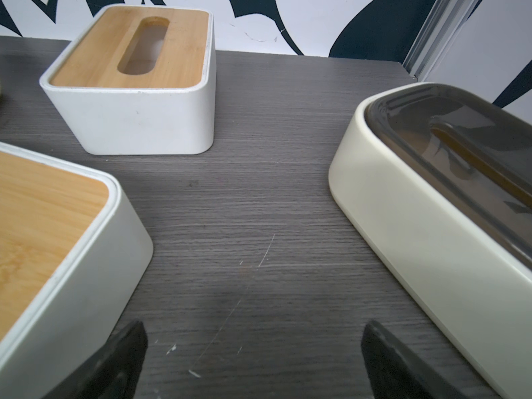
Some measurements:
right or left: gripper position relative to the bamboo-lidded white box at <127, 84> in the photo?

right

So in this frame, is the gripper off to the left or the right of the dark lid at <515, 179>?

left

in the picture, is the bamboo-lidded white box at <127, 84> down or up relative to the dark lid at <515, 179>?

up

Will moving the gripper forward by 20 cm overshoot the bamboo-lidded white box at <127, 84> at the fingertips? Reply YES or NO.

YES

